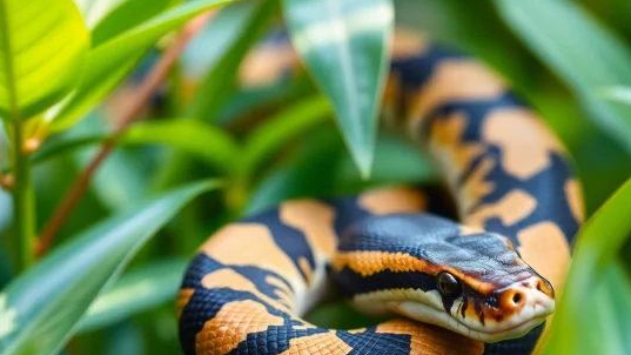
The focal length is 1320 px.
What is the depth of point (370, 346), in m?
0.277
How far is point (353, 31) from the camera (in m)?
0.299
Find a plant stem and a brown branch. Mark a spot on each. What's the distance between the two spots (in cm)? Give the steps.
Plant stem: pixel (22, 263), depth ≈ 29.1 cm
Brown branch: pixel (120, 128), depth ≈ 31.9 cm
Offset across the image ≈ 3.6 cm
Depth offset = 31.9 - 29.1 = 2.8 cm
Straight-line distance = sqrt(offset across the image^2 + depth offset^2) = sqrt(3.6^2 + 2.8^2) = 4.6 cm
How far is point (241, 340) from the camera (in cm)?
27.7
